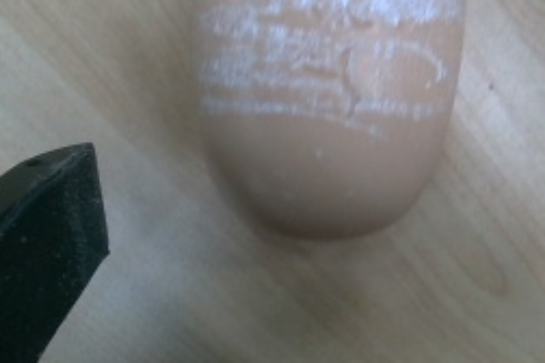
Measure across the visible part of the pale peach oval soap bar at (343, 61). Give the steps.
Physical span ~ 5.4 cm
Edge pixels: (197, 61), (459, 61)
Span in the image = 459 - 197 = 262 px
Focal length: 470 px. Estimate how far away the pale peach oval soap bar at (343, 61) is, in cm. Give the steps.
Depth = focal length * physical span / span in the image = 470 * 5.4 / 262 = 9.7 cm
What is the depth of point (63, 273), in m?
0.074
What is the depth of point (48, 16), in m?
0.113
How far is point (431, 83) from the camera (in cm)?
9.6
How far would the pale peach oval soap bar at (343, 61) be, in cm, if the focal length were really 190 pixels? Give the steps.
Depth = focal length * physical span / span in the image = 190 * 5.4 / 262 = 3.9 cm
